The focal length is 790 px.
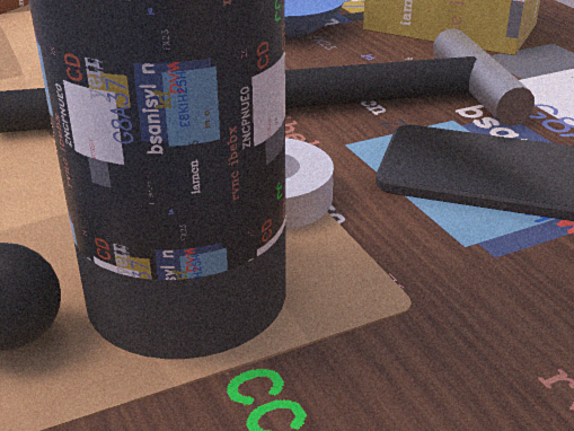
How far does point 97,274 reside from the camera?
309mm

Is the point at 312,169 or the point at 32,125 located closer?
the point at 312,169

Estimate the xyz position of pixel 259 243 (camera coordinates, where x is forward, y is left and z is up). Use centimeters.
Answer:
(30.7, 1.0, -1.1)

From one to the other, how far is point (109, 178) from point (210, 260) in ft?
0.156

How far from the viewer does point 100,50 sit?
251mm

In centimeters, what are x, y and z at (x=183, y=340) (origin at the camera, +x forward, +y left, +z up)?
(31.3, 4.1, -4.9)

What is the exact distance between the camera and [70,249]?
38.3cm

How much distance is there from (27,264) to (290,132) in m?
0.223

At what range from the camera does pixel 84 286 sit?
327 millimetres

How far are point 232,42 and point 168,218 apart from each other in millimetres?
67

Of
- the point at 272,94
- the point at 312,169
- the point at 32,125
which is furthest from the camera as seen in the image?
the point at 32,125

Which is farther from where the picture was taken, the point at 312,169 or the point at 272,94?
the point at 312,169

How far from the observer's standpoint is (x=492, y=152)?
0.453m

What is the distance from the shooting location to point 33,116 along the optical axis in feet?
1.559

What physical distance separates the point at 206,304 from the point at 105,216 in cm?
5.2

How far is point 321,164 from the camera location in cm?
41.6

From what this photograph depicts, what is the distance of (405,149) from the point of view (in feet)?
1.498

